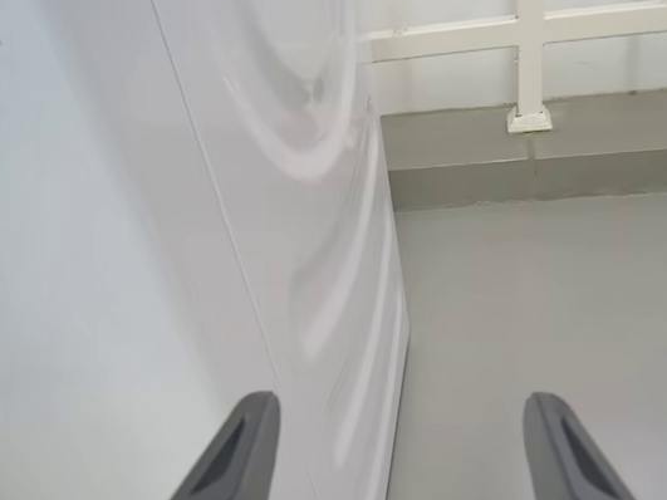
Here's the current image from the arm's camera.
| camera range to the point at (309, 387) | 0.339 m |
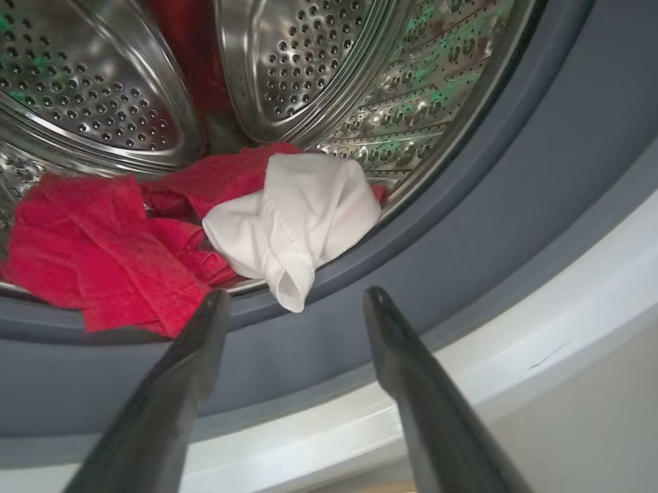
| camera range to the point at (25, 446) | 0.145 m |
